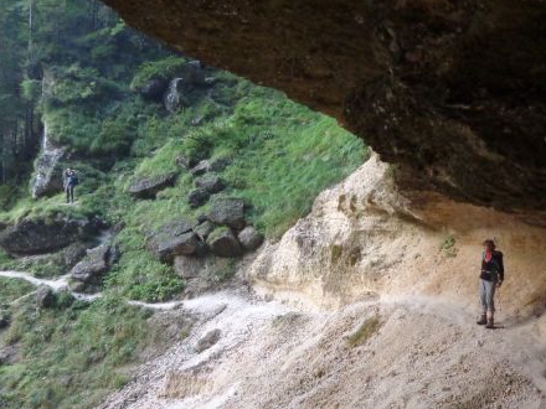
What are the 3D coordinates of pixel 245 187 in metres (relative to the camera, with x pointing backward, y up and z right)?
(-20.82, 0.63, -1.06)

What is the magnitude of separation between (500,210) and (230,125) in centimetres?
1853

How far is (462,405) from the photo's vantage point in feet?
20.9

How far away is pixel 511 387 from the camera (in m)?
6.30

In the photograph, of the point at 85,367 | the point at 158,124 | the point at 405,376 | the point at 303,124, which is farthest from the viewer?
the point at 158,124

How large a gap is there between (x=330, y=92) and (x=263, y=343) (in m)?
8.10

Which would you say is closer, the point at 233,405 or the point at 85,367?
the point at 233,405

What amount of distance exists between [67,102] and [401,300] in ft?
83.1

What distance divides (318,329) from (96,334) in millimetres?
8731

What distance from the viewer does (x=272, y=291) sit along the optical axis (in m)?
15.6

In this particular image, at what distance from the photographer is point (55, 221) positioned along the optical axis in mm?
22054

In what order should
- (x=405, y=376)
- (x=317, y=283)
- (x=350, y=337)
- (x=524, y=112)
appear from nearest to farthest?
(x=524, y=112) → (x=405, y=376) → (x=350, y=337) → (x=317, y=283)

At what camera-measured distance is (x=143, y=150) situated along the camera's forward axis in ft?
89.4

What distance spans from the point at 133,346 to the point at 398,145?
12.4 meters

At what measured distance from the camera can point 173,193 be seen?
22.1m

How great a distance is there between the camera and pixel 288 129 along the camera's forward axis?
79.1 feet

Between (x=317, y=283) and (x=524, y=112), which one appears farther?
(x=317, y=283)

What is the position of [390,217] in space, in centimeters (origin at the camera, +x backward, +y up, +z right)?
(-1118, -27, 245)

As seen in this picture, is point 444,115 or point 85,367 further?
point 85,367

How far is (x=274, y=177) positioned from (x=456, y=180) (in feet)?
47.4

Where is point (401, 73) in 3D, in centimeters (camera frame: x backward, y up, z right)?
(-457, 110, 108)

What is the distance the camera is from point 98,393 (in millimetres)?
14960

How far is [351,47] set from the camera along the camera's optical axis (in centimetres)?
495
